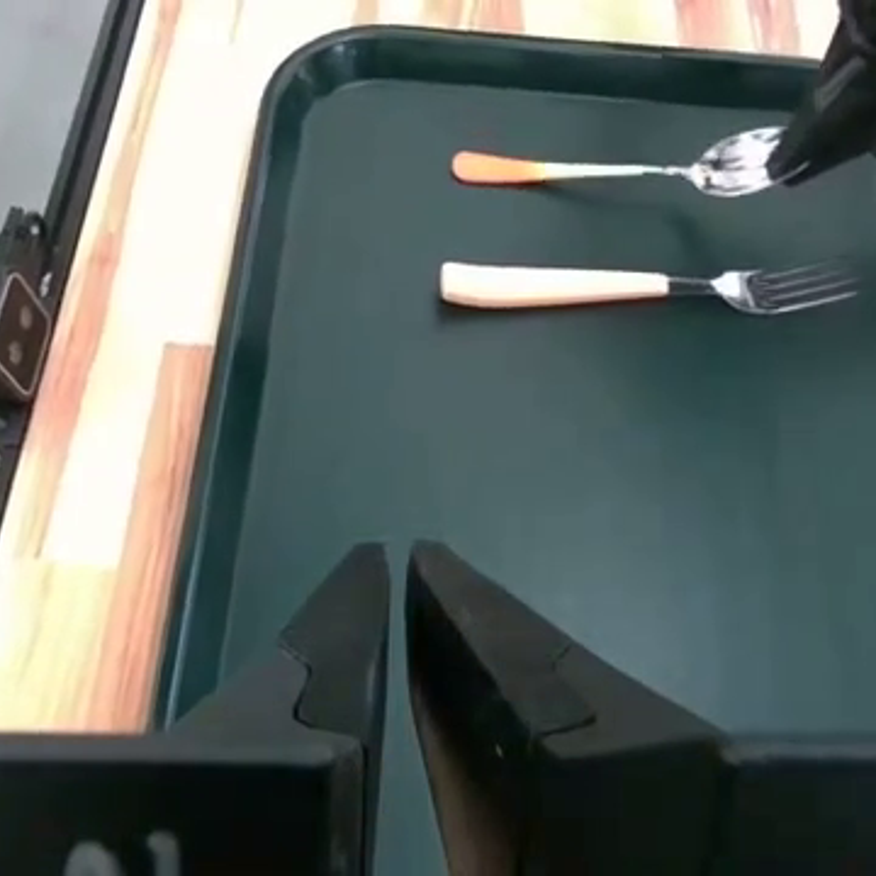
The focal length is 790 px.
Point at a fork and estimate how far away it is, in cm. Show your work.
Position in the image: (492, 288)
Endpoints: (441, 289), (857, 289)
Size in the image = 857 - 441 = 416 px
Real size ≈ 21.2 cm
Depth = focal length × real size / size in the image = 790 × 21.2 / 416 = 40.3 cm
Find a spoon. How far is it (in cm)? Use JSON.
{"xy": [731, 173], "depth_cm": 42.2}
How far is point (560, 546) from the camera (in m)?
0.34
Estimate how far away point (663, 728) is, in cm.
5.9
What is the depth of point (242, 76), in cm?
45.6
